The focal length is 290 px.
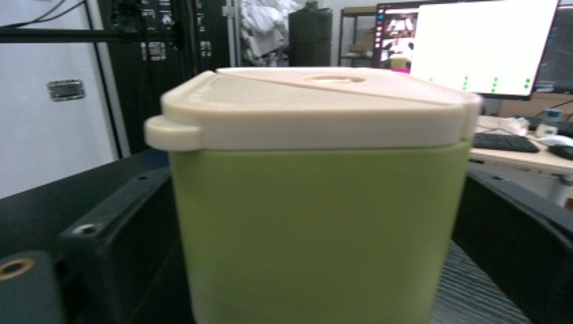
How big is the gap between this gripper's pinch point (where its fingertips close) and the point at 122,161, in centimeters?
30.5

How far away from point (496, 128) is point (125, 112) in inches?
76.10

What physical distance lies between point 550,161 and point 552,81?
424 millimetres

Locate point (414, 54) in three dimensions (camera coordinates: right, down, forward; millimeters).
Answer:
(534, -445, 1219)

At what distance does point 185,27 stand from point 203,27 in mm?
1010

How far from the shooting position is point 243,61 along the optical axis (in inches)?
98.88

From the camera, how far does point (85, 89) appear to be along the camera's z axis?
161.0 centimetres

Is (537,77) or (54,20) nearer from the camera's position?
(537,77)

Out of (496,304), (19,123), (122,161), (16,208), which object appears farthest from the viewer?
(19,123)

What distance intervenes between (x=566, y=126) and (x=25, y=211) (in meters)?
1.685

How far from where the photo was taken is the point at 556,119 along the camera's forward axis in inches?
43.94

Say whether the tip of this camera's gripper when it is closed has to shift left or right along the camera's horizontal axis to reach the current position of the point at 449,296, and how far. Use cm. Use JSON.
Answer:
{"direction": "right", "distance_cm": 8.5}

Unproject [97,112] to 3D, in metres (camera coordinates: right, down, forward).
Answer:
(-1.083, -0.280, 1.680)

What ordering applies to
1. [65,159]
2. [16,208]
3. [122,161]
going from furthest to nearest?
[65,159] → [122,161] → [16,208]

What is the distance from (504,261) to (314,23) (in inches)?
92.16

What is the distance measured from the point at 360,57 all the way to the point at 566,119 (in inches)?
67.21

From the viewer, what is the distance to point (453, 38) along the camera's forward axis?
3.720 ft

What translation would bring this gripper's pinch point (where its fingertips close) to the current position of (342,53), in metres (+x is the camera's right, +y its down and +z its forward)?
(0.551, -1.078, 2.796)

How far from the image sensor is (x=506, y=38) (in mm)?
1056

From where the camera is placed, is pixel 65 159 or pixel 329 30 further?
pixel 329 30

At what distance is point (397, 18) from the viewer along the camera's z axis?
1207 mm

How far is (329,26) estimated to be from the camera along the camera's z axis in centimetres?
222.0

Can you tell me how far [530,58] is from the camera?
3.431 feet

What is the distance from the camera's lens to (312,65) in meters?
2.262

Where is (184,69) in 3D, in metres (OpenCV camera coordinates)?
(-0.432, -0.391, 1.246)

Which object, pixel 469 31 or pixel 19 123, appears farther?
pixel 19 123

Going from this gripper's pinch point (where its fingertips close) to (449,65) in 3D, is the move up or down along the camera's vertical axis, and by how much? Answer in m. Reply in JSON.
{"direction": "up", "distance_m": 0.391}
